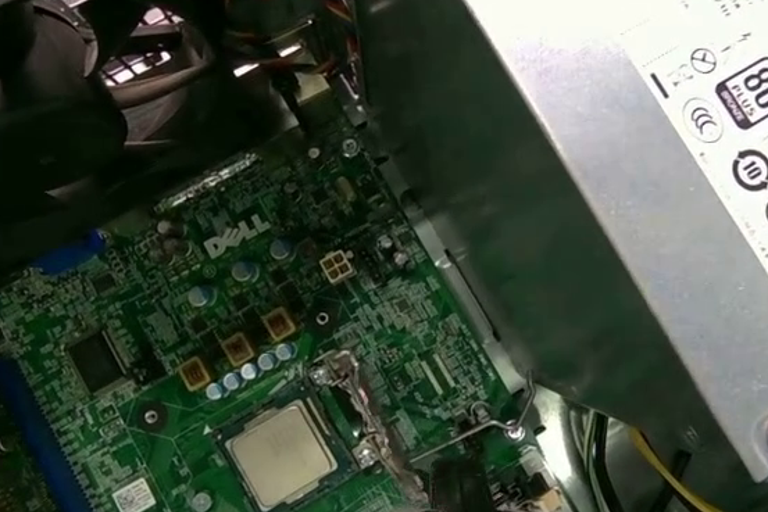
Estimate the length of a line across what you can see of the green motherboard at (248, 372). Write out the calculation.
True span ≈ 16.0 cm
Edges: (74, 474), (434, 264)
Span in the image = sqrt((434 - 74)^2 + (474 - 264)^2) = 417 px
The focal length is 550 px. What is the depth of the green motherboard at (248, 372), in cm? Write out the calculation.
Depth = focal length * true span / span in the image = 550 * 16.0 / 417 = 21.1 cm
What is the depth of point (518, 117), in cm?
9.2
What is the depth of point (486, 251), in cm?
16.8
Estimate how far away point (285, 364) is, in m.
0.215
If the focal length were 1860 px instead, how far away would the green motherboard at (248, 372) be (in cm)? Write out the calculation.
Depth = focal length * true span / span in the image = 1860 * 16.0 / 417 = 71.4 cm
